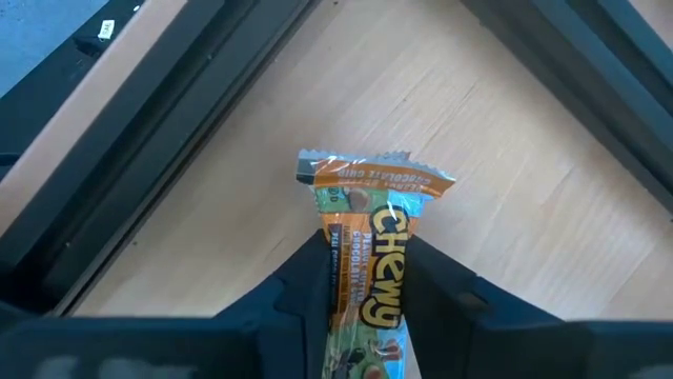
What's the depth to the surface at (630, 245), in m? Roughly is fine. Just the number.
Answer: 0.12
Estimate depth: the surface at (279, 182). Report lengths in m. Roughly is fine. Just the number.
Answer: 0.10
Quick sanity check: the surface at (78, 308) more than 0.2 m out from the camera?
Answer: no
